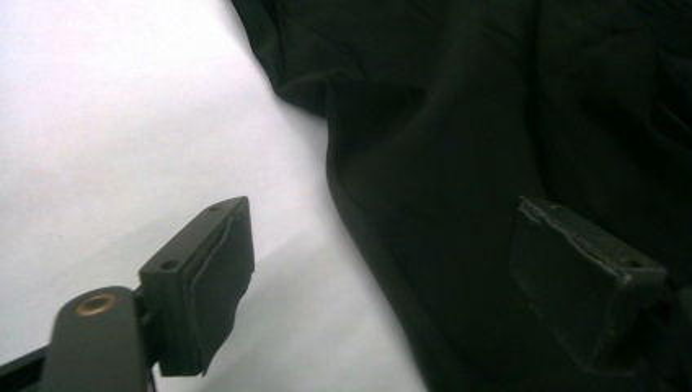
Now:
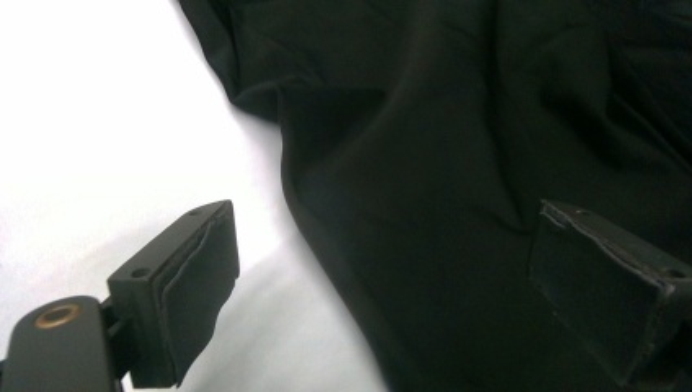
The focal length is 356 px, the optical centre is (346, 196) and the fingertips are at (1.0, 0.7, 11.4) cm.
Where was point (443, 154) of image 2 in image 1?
[481, 155]
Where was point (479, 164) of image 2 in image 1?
[517, 167]
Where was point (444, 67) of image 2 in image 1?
[485, 70]
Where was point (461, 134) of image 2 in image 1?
[500, 137]
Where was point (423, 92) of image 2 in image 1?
[463, 93]
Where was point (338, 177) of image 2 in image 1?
[380, 170]
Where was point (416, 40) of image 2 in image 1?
[458, 41]
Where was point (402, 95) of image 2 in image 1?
[442, 93]
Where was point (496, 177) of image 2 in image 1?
[535, 181]
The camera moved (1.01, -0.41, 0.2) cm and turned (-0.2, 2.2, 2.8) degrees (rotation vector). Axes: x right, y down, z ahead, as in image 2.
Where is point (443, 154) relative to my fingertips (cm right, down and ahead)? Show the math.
Same point in image 1: (481, 155)
Lens distortion: small
With the camera's turn undone = (481, 155) rotated by (0.2, -2.2, -2.8) degrees = (463, 148)
Parallax in x = 463 − 443 = 20 px
Pixels from centre = 463 − 346 = 117 px
Depth = (focal length × move right − pixels from centre × move ahead) / parallax = (356 × 1.01 − 117 × 0.2) / 20 = (359.56 − 23.4) / 20 = 336.16 / 20 = 16.8 cm
Right of the camera = (x − centre x) × depth / focal length = (443 − 346) × 16.8 / 356 = 4.6 cm
Down from the camera = (y − centre y) × depth / focal length = (154 − 196) × 16.8 / 356 = -2.0 cm
From the fingertips = (right, down, depth) − fingertips = (4.6, -2.0, 16.8) − (1.0, 0.7, 11.4) = (3.6, -2.7, 5.4) cm
Between the fingers? no
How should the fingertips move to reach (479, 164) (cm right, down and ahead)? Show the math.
Same point in image 1: (517, 167)
Lens distortion: small
With the camera's turn undone = (517, 167) rotated by (0.2, -2.2, -2.8) degrees = (499, 158)
Parallax in x = 499 − 479 = 20 px
Pixels from centre = 499 − 346 = 153 px
Depth = (focal length × move right − pixels from centre × move ahead) / parallax = (356 × 1.01 − 153 × 0.2) / 20 = (359.56 − 30.6) / 20 = 328.96 / 20 = 16.4 cm
Right of the camera = (x − centre x) × depth / focal length = (479 − 346) × 16.4 / 356 = 6.1 cm
Down from the camera = (y − centre y) × depth / focal length = (164 − 196) × 16.4 / 356 = -1.5 cm
From the fingertips = (right, down, depth) − fingertips = (6.1, -1.5, 16.4) − (1.0, 0.7, 11.4) = (5.1, -2.2, 5.0) cm
Between the fingers? no
